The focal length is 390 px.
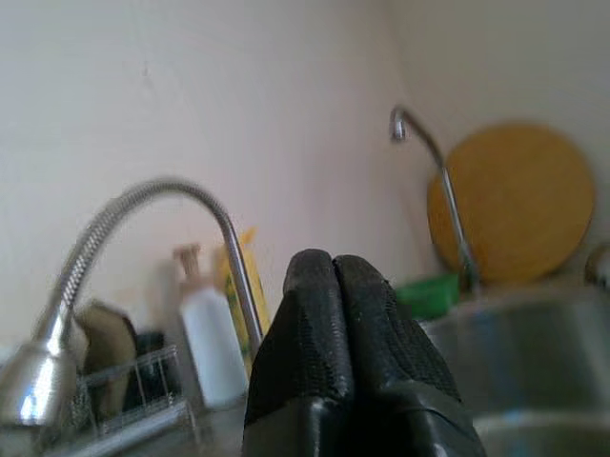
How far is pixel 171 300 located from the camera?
494mm

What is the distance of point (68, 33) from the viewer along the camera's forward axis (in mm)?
493

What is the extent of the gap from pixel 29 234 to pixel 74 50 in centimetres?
24.2

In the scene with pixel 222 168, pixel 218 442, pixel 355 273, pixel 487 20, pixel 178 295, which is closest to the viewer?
pixel 355 273

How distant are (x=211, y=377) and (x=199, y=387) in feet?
0.06

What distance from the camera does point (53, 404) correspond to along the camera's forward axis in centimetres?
20.5

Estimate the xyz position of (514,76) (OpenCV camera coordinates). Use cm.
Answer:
(42.7, -31.5, 80.0)

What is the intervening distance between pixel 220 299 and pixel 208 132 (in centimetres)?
25.2

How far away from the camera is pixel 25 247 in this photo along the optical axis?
1.391ft

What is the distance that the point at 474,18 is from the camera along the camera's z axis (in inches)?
31.86

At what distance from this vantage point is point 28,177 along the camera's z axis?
0.44m

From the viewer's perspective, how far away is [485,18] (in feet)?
2.64

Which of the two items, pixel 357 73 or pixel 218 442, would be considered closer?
pixel 218 442

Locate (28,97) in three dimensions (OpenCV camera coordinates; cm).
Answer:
(-32.6, -15.3, 45.2)

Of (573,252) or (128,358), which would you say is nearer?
(128,358)

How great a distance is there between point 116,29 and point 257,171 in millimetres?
272

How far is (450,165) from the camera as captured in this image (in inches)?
32.33

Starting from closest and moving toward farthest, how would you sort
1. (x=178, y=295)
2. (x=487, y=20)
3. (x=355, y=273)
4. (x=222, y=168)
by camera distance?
(x=355, y=273) → (x=178, y=295) → (x=222, y=168) → (x=487, y=20)

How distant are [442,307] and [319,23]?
2.020ft

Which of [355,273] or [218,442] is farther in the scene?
[218,442]

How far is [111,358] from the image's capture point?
394 mm

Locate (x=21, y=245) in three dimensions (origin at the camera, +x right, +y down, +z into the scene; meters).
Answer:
(-0.312, 0.018, 0.423)

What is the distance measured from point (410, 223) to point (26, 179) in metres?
0.65
